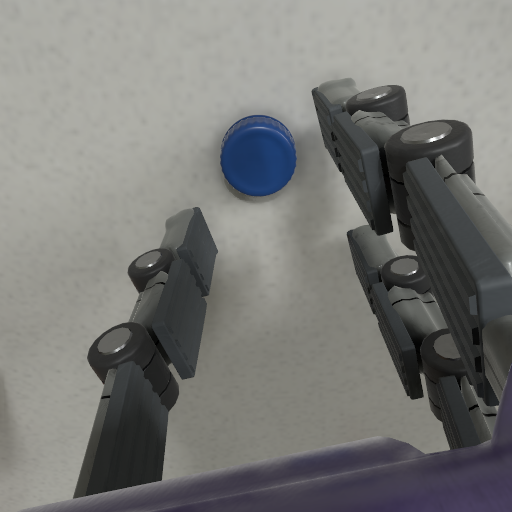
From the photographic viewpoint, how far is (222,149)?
0.575 feet

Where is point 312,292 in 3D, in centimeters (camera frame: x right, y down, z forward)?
(2.9, 1.9, 22.6)

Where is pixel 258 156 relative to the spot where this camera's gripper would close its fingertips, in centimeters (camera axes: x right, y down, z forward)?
(-0.5, -3.3, 2.9)

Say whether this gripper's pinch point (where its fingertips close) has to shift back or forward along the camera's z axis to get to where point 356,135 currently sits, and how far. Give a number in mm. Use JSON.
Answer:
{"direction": "back", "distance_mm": 53}

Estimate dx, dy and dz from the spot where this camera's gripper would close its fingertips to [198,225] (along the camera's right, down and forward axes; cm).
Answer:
(-2.6, -0.4, 0.7)

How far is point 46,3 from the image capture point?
15.9 cm

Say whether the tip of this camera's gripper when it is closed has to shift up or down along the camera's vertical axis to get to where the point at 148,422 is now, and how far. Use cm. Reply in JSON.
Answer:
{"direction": "down", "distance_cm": 4.2}

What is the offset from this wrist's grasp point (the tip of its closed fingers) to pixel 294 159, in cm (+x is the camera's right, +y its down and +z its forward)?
(0.9, -3.2, 3.0)

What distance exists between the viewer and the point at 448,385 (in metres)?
0.100

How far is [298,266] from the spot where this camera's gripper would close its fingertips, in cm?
7.3

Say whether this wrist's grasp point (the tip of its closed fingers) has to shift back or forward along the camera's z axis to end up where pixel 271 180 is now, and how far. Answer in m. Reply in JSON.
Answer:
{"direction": "forward", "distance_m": 0.034}

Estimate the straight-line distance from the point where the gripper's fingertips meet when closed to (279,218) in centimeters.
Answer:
5.8

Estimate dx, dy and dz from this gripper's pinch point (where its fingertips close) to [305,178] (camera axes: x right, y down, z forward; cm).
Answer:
(1.6, -2.7, 4.7)

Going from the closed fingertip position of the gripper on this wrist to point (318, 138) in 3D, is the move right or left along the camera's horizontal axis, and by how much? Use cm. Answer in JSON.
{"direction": "right", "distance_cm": 2.0}

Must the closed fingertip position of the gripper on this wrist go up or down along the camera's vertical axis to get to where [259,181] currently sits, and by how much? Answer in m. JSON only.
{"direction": "up", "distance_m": 0.024}

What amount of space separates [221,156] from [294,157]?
0.029m

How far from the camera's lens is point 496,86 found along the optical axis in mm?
175

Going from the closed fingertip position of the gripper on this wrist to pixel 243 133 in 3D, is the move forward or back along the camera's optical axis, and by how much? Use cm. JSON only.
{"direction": "forward", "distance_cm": 2.4}

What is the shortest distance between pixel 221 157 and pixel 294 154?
29 mm

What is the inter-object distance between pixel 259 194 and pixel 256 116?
0.031 m
